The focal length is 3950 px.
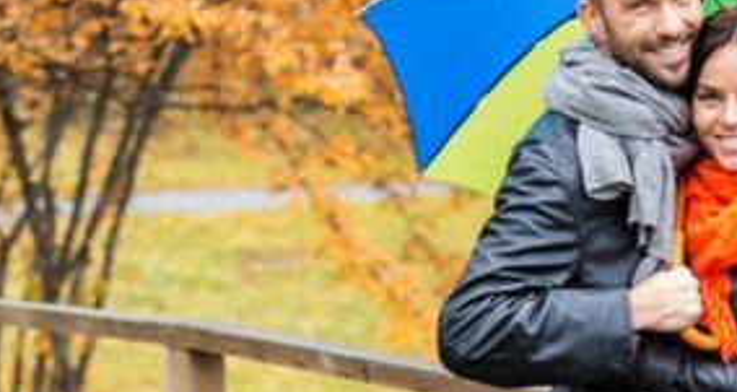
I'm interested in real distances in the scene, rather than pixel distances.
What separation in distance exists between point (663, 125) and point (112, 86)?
14.1 m

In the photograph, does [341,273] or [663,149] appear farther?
[341,273]

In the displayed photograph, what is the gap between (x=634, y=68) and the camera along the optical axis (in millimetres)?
5389

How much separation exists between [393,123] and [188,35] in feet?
9.34

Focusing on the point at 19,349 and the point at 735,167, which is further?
the point at 19,349

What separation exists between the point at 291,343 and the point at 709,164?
325 cm

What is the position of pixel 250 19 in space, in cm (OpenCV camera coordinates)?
(-48, -72, 1617)

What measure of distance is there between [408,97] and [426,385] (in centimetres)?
128

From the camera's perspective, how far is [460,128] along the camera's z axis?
6595mm

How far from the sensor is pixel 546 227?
5243 mm

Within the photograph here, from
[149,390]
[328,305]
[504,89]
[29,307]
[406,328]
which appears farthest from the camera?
[328,305]

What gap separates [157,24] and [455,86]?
10204 millimetres

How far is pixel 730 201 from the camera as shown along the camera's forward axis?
17.1 feet

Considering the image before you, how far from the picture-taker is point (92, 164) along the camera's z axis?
67.9ft

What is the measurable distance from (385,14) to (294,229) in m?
39.2

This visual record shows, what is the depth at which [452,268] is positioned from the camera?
20.1 m

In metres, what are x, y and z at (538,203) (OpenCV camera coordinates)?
(0.23, 0.01, 5.24)

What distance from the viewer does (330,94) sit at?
52.0ft

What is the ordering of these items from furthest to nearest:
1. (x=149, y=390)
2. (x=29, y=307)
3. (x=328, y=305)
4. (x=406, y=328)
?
(x=328, y=305) > (x=149, y=390) > (x=406, y=328) > (x=29, y=307)

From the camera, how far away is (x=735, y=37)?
208 inches

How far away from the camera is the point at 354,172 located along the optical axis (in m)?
18.7

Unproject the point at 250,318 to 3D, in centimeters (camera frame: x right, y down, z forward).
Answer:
(-105, 109, 3521)

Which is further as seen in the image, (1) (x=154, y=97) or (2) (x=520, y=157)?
(1) (x=154, y=97)
